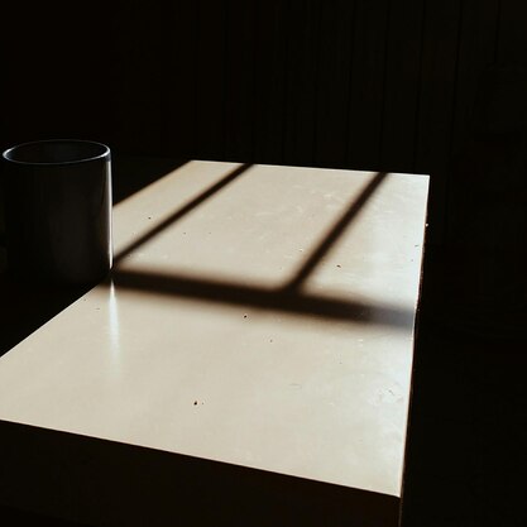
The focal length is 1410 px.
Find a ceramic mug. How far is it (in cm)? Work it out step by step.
Location: (53, 210)
Opposite edges: (38, 142), (68, 283)
Apparent span = sqrt((68 - 38)**2 + (283 - 142)**2) = 144 px
Actual span ~ 10.7 cm
Distance from the camera = focal length * actual span / apparent span = 1410 * 10.7 / 144 = 104.8 cm
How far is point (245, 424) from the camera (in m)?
0.853
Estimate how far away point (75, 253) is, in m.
1.042
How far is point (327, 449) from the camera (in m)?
0.827
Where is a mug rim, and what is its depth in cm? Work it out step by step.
Location: (57, 162)
Opposite edges: (3, 154), (109, 151)
Apparent span = sqrt((109 - 3)**2 + (154 - 151)**2) = 106 px
Actual span ~ 8.0 cm
Distance from the camera = focal length * actual span / apparent span = 1410 * 8.0 / 106 = 106.4 cm
